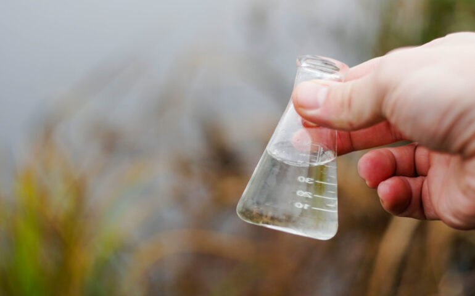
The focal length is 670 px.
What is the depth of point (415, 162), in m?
0.41
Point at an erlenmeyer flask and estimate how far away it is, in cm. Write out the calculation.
Location: (297, 169)
Opposite edges: (285, 230), (321, 57)
Span in the image = √((321 - 285)² + (230 - 57)²) = 177 px
Physical span ≈ 8.3 cm
Depth = focal length · physical span / span in the image = 670 · 8.3 / 177 = 31.4 cm
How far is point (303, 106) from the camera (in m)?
0.31
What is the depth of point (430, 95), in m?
0.29
